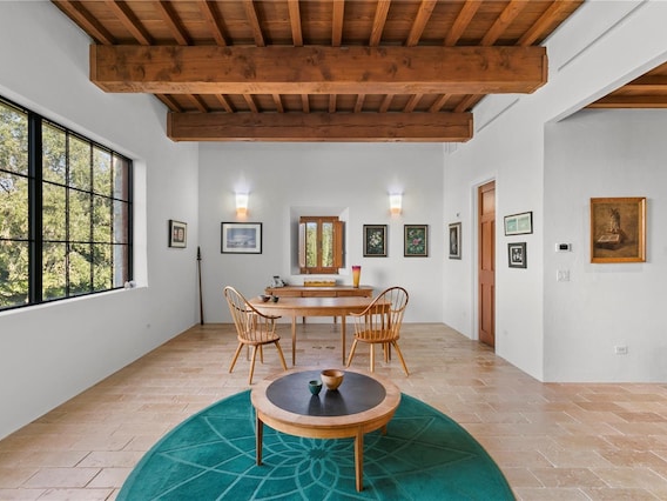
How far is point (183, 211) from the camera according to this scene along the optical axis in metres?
5.45

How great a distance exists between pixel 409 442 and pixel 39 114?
387cm

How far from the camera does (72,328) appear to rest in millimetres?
2988

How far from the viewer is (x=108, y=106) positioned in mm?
3519

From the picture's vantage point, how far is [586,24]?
2.84 meters

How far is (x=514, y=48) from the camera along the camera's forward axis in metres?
3.31

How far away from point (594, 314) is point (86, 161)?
17.7 ft

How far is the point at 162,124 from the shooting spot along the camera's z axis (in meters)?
4.70

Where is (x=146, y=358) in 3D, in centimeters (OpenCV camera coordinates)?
(-229, 131, 411)

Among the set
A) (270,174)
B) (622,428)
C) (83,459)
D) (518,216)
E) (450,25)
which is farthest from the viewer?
(270,174)

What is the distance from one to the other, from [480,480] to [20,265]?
3591 millimetres

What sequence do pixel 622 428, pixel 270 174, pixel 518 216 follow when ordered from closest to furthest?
1. pixel 622 428
2. pixel 518 216
3. pixel 270 174

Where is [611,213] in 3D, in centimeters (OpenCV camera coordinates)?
(282, -38, 346)

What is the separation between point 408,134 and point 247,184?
116 inches

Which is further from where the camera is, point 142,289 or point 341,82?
point 142,289

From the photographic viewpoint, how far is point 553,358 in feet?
11.4

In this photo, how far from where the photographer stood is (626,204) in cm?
346

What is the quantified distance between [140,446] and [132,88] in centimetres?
321

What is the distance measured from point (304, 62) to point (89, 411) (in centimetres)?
362

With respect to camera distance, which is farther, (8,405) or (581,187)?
(581,187)

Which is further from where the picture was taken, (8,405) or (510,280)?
(510,280)

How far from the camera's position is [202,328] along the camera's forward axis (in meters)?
5.68

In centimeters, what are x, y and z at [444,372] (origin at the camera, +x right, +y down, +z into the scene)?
(122, 134, 373)
